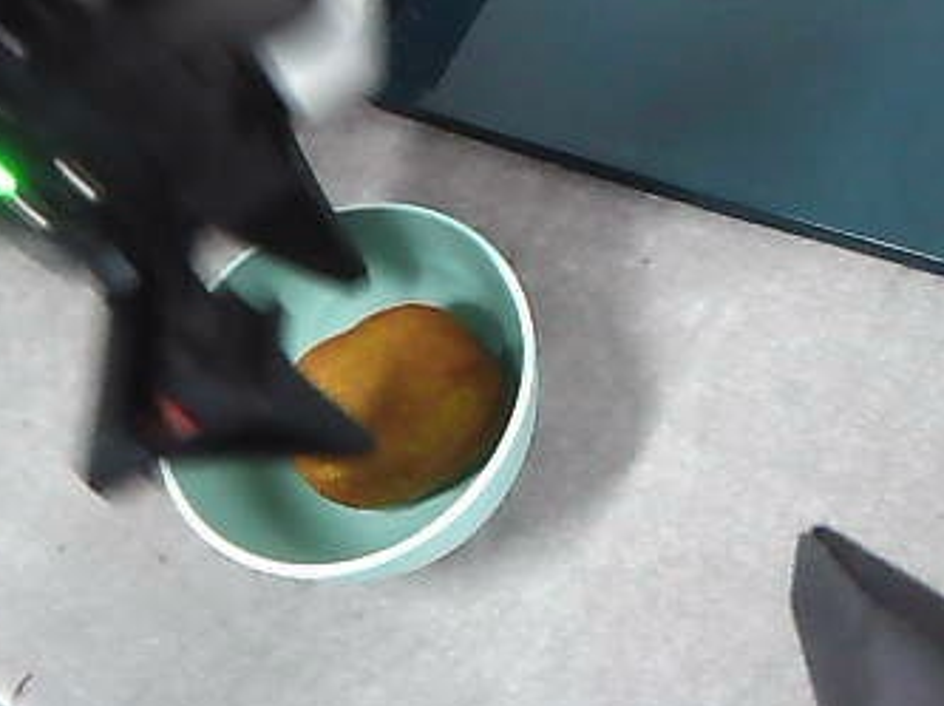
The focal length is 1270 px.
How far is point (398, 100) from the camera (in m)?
0.489
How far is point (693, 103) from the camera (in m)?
0.443
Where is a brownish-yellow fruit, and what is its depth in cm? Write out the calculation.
Pixel: (409, 370)
Endpoints: (352, 326), (434, 488)
Apparent size = √((434 - 352)² + (488 - 326)²) = 182 px
Physical size ≈ 5.5 cm
Depth = focal length × physical size / apparent size = 1270 × 5.5 / 182 = 38.4 cm
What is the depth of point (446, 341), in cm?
38.6
